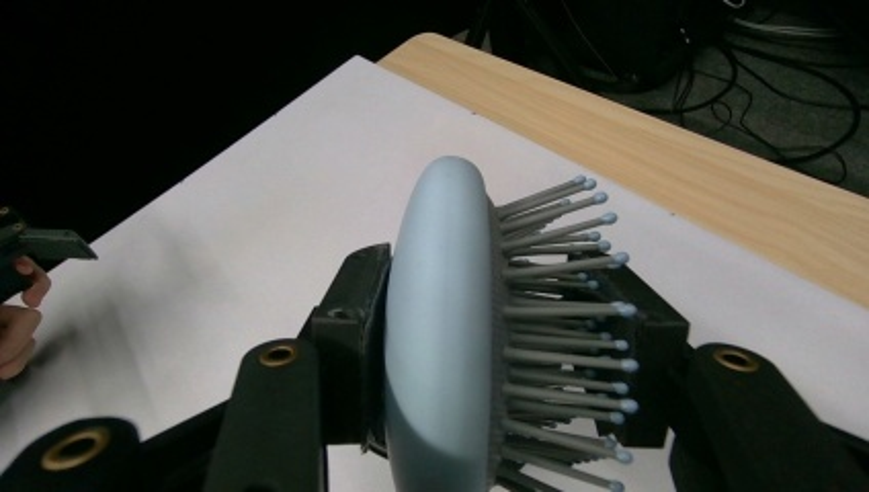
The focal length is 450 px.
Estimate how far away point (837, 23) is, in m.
1.248
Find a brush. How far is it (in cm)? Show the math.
Pixel: (511, 365)
Edges: (386, 323), (609, 323)
Span in the image = 609 - 386 = 223 px
Real span ~ 4.1 cm
Depth = focal length * real span / span in the image = 450 * 4.1 / 223 = 8.3 cm
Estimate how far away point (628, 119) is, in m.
0.397
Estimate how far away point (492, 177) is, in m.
0.369
